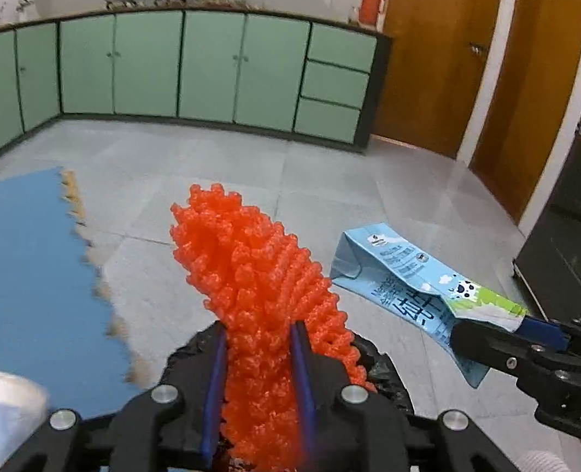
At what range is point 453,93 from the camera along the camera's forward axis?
2306 mm

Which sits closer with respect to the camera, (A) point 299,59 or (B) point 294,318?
(B) point 294,318

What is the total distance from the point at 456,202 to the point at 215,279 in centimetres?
198.5

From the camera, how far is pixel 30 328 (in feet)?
0.523

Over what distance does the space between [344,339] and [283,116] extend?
2.000m

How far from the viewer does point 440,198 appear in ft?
5.867

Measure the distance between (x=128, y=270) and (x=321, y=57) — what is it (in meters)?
1.554

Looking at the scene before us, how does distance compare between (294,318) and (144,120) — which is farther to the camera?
(144,120)

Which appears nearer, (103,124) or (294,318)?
(294,318)

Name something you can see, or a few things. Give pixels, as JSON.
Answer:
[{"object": "orange foam net", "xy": [258, 297]}]

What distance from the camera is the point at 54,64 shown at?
1.681 m

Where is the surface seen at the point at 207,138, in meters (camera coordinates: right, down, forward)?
(-0.476, -0.578, 1.872)

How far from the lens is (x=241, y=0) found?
1.646 m

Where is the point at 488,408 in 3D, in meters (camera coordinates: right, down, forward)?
(0.570, 0.468, 0.727)

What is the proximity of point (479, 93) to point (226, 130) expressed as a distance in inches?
81.05

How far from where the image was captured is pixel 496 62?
6.684 feet

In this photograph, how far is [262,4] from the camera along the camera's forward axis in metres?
1.978

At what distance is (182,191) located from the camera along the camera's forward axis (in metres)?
1.348
